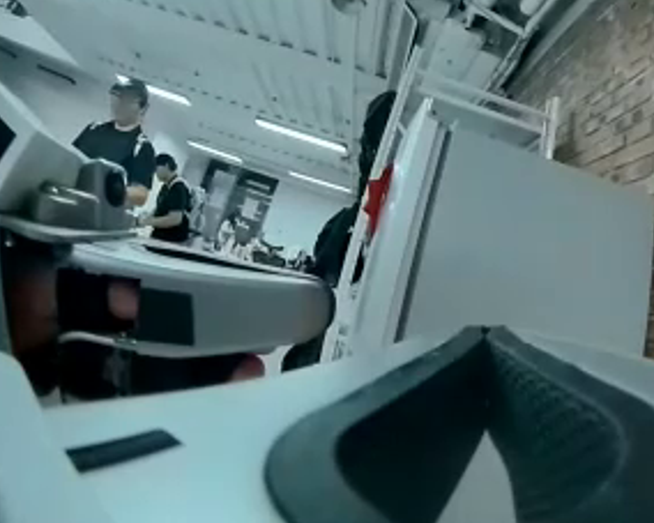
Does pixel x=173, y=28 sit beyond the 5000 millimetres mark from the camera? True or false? false
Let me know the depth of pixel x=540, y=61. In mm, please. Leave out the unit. 1409
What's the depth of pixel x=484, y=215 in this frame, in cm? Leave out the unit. 52.8
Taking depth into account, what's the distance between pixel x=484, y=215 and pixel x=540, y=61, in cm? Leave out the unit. 157.8
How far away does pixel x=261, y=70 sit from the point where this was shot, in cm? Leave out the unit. 356.5
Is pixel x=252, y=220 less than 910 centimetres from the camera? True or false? true
